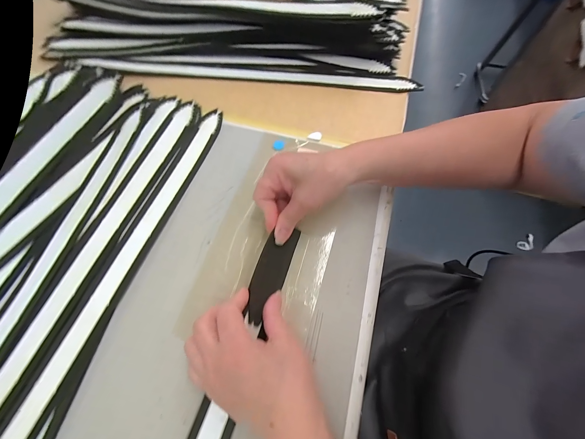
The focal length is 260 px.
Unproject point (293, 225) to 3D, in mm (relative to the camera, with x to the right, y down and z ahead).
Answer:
(1, 6, 285)

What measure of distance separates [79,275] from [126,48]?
402 mm

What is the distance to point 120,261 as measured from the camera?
29.2cm

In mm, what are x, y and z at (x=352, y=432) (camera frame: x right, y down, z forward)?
(52, 187, 229)

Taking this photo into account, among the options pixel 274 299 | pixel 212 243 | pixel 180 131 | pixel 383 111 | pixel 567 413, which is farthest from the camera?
pixel 383 111

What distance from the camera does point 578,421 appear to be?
0.538 feet

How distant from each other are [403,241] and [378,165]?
115.0 centimetres

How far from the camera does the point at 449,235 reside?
126.4cm

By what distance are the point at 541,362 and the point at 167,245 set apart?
1.164 ft

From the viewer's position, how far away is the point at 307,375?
212 millimetres

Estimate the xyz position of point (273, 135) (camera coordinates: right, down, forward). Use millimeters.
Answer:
(-28, -124, 385)

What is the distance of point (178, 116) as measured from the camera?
1.222 ft

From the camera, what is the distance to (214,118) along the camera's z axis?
1.278 ft

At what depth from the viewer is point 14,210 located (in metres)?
0.29

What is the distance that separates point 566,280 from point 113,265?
42.0 centimetres

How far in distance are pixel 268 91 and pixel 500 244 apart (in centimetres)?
130.4

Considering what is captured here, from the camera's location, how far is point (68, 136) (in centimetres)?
32.5

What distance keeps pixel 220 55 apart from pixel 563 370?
1.859 feet

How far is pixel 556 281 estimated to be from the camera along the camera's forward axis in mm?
206

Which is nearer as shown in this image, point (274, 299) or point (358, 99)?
point (274, 299)

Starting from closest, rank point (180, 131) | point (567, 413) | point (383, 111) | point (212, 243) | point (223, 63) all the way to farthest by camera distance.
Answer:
point (567, 413) → point (212, 243) → point (180, 131) → point (383, 111) → point (223, 63)

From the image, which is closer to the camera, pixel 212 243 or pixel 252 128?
pixel 212 243

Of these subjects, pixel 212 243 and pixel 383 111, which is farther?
pixel 383 111
